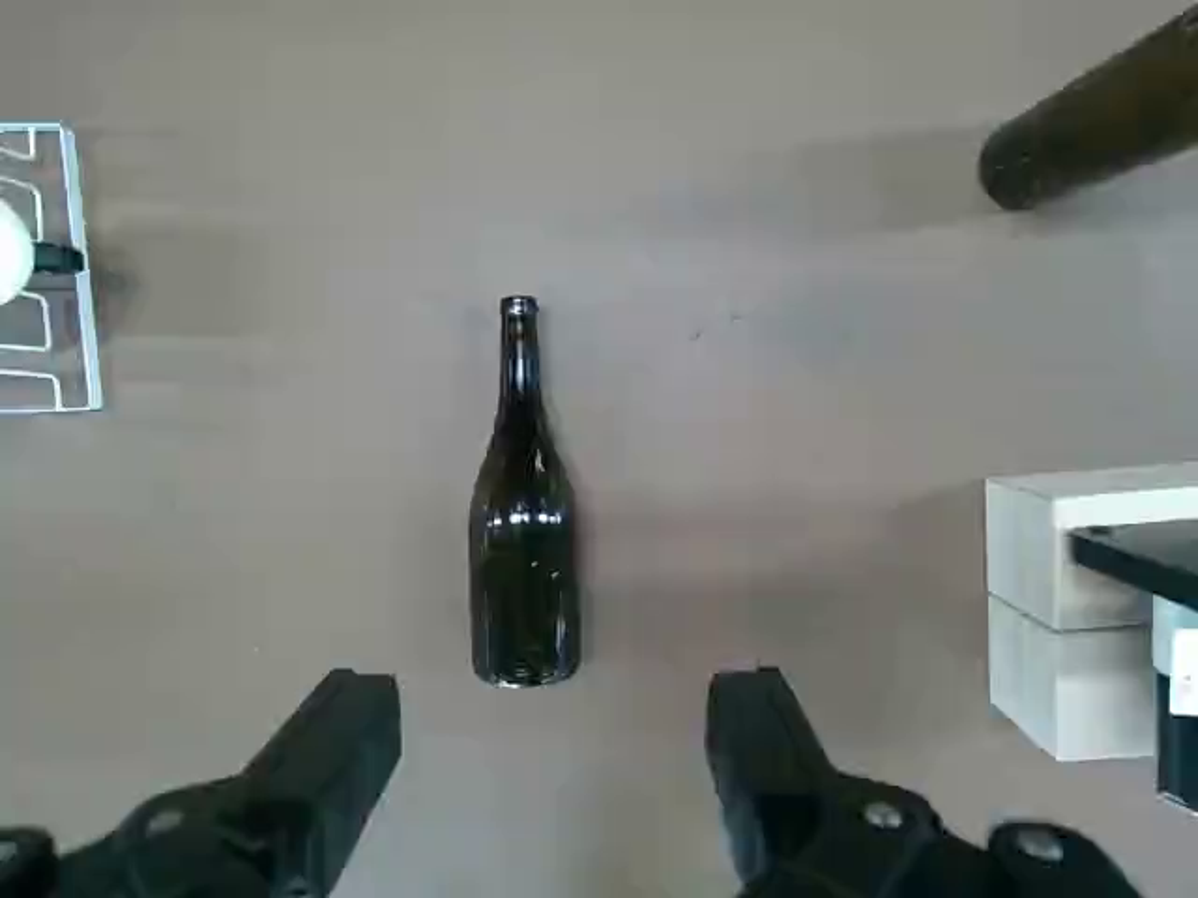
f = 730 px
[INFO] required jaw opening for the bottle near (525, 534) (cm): 8
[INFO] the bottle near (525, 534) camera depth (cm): 54
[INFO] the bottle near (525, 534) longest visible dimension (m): 0.30
